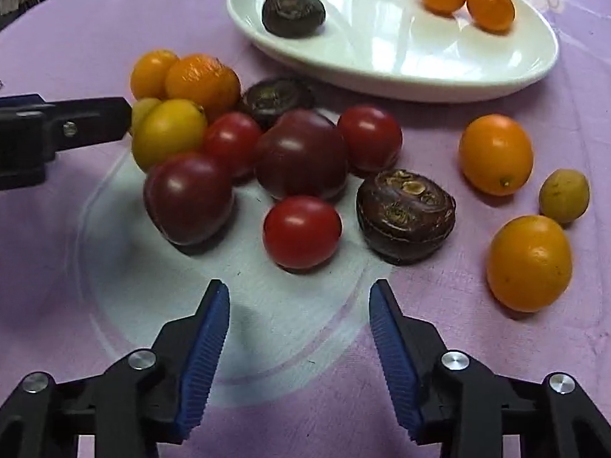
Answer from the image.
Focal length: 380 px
> If this photo were rotated a quarter turn counterclockwise, would the dark wrinkled fruit seen at 407,215 end up above or below the cherry tomato seen at 303,229?
above
> Which side of the dark wrinkled fruit seen at 407,215, right or left, should a spoon go if it must sit between the dark wrinkled fruit seen at 407,215 and the bright red tomato seen at 232,138 in the picture?
left
